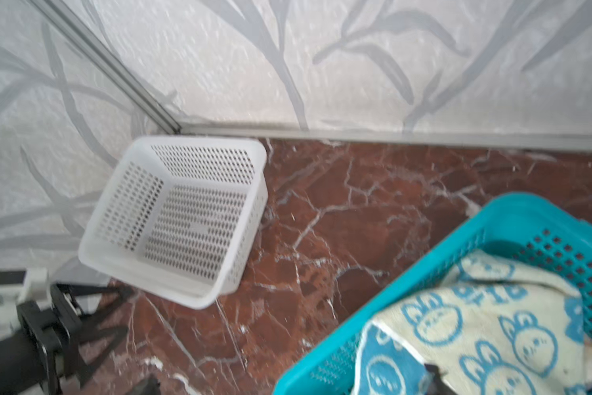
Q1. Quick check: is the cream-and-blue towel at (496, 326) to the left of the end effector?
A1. no

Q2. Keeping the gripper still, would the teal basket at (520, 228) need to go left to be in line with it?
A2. yes

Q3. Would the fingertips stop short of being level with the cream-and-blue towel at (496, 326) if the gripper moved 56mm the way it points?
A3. yes

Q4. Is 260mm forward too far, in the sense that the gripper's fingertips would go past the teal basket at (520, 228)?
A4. yes

